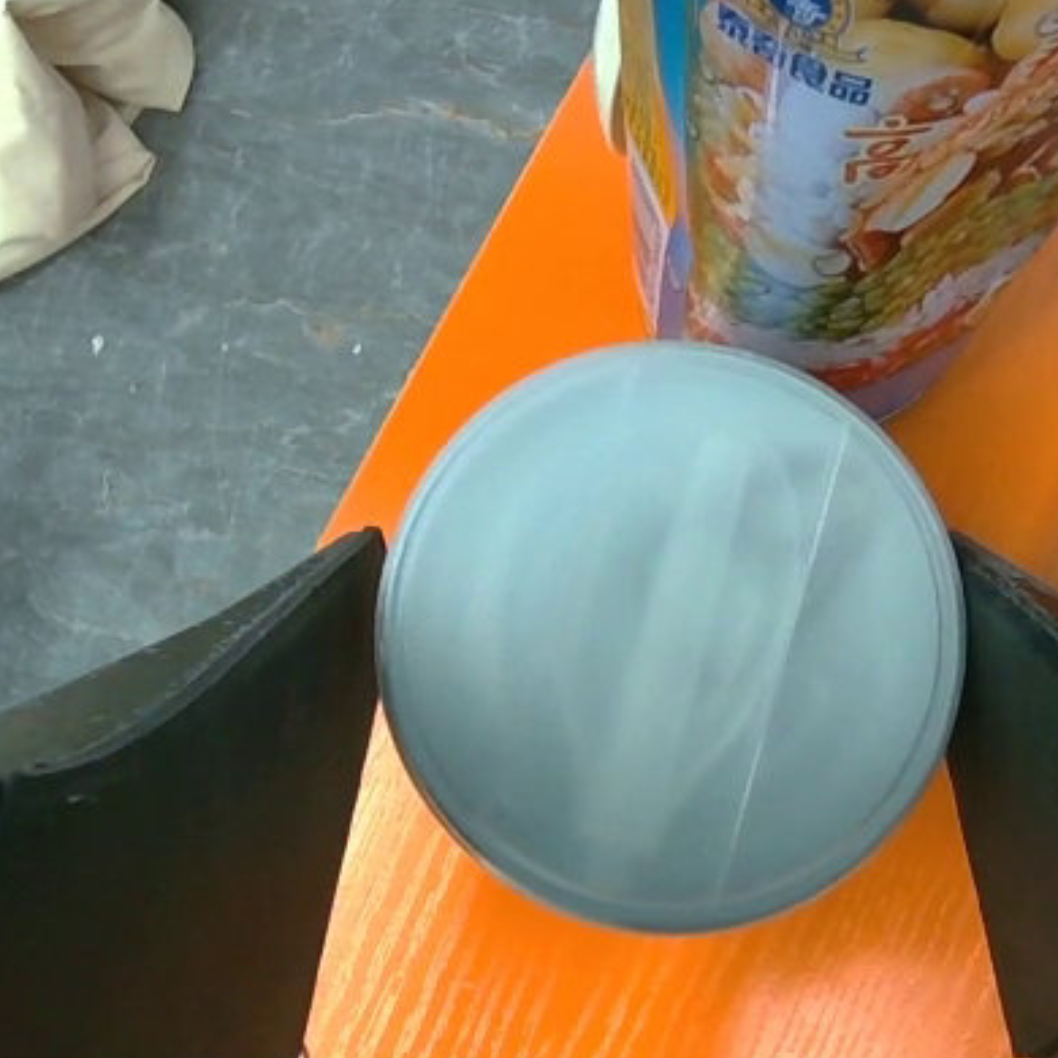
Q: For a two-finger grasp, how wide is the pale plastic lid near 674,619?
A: 0.066 m
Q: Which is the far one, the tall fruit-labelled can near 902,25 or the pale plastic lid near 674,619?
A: the pale plastic lid
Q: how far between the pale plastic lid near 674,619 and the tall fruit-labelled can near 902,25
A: 0.066 m
